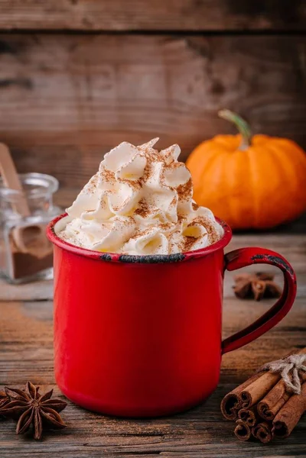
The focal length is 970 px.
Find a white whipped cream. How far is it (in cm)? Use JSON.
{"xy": [140, 205], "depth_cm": 46.2}
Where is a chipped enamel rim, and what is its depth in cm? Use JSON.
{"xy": [135, 257], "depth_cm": 42.6}
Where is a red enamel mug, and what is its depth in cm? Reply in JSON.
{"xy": [148, 324], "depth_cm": 43.4}
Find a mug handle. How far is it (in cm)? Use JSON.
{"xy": [276, 308], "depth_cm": 46.7}
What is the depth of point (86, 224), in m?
0.455
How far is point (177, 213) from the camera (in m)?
0.464
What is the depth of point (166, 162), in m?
0.473
